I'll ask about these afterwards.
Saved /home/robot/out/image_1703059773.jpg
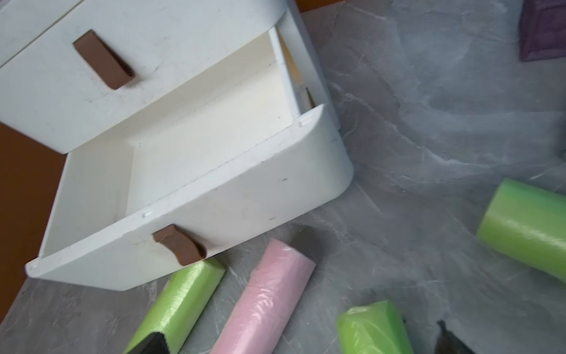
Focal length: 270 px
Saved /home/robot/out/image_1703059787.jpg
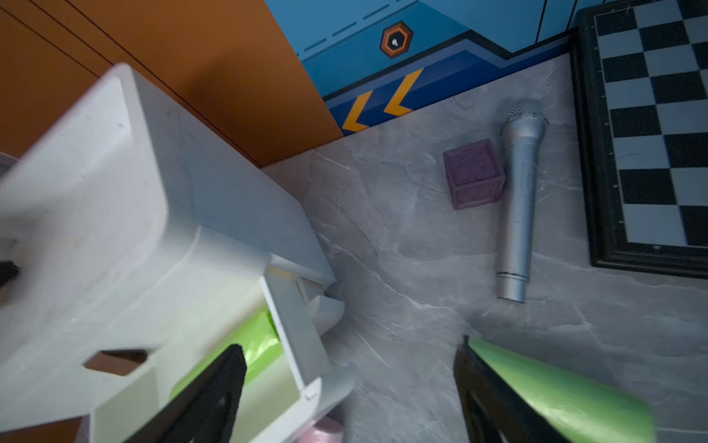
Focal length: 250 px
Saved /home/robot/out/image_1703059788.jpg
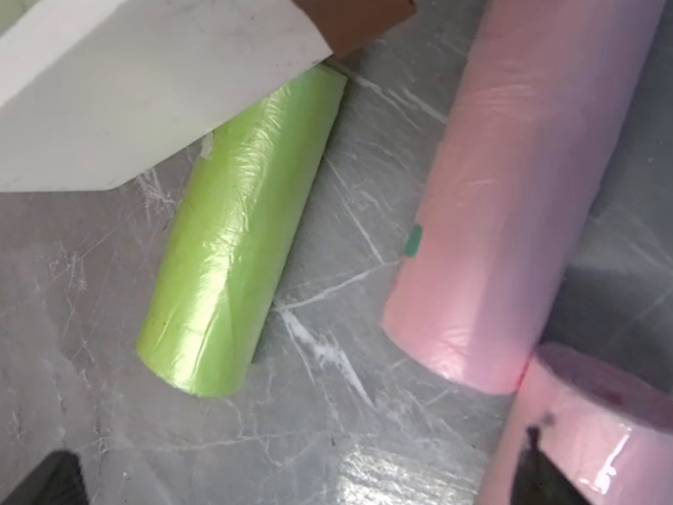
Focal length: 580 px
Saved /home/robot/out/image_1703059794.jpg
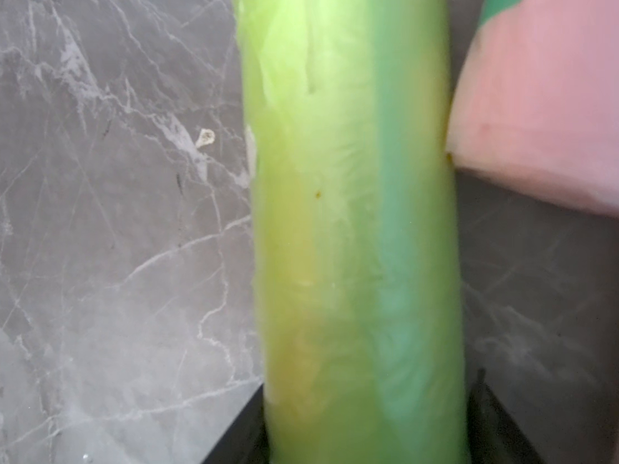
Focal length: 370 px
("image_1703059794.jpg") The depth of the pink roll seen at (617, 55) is 1.8 in.
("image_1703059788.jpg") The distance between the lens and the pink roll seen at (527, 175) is 6.8 in.
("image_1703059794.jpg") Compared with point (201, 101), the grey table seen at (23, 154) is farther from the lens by 1.7 in.
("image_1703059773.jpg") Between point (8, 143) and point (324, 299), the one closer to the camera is point (324, 299).
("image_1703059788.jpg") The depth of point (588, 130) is 6.7 in.
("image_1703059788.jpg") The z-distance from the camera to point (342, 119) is 9.7 in.
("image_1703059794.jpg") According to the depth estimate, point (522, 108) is 2.1 in from the camera.
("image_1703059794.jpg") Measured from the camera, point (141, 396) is 6.2 in away.
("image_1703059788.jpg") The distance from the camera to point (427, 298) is 7.3 in.
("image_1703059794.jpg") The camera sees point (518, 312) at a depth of 3.8 in.
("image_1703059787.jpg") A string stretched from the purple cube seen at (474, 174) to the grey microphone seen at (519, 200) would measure 2.2 in.
